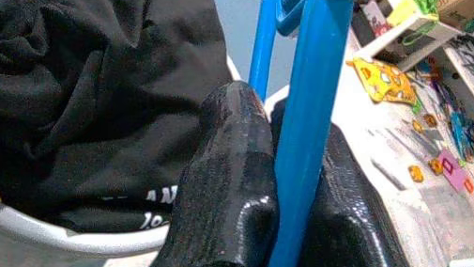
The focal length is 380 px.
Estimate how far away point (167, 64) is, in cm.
29.6
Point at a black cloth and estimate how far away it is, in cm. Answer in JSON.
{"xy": [77, 65], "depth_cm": 24.4}
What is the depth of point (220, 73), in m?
0.357
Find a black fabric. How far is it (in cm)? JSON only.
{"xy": [225, 213], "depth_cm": 5.8}
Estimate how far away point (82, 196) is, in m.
0.261
